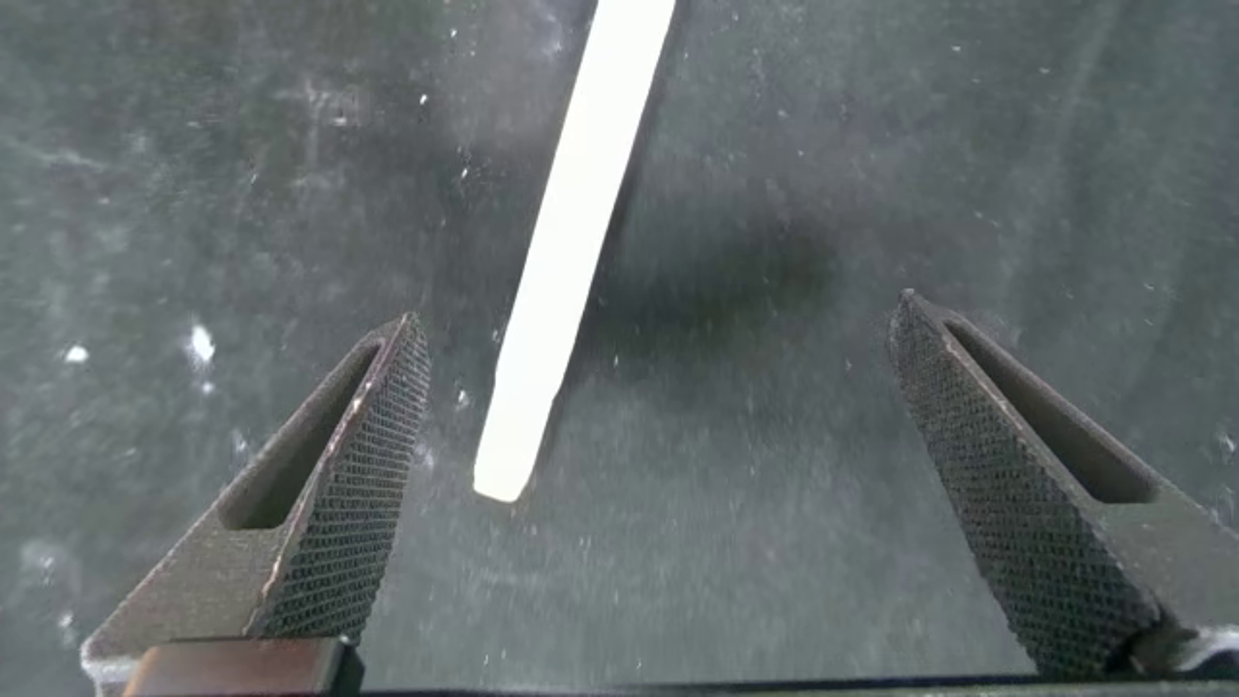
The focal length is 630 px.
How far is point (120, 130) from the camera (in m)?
0.16
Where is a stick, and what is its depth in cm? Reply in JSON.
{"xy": [572, 231], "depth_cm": 14.8}
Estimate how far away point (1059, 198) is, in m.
0.15
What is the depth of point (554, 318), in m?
0.15
